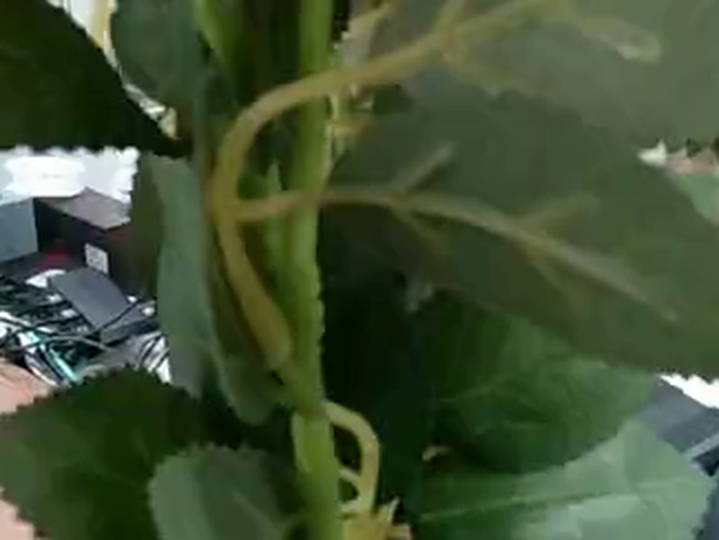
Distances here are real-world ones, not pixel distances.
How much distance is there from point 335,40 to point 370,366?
40mm

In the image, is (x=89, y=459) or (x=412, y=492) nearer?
(x=89, y=459)

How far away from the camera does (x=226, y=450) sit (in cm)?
8.9

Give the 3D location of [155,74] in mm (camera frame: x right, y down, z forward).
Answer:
(-21, -20, 89)

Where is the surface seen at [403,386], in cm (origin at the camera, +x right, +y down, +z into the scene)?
(0.6, 1.4, 10.6)

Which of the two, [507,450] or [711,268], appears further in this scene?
[507,450]

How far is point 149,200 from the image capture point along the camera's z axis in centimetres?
9.8

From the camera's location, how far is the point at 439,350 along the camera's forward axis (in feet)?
0.35

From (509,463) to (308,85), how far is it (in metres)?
0.06

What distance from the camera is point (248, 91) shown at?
8.5 cm

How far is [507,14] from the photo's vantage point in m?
0.07

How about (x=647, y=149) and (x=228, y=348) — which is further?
(x=228, y=348)

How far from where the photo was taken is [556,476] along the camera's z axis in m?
0.11

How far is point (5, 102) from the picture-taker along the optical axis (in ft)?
0.27

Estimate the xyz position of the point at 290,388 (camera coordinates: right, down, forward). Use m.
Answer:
(-0.007, 0.013, 0.093)

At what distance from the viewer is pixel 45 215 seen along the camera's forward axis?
3.993 ft

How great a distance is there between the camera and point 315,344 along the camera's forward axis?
0.303ft

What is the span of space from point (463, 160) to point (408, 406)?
0.04 meters

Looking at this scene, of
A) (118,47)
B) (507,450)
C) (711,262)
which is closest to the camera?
(711,262)

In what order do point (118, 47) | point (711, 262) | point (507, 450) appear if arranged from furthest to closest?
point (507, 450), point (118, 47), point (711, 262)

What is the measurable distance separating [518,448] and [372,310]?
2.8 centimetres

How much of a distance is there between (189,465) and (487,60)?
4.7 centimetres

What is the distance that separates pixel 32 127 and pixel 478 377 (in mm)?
59
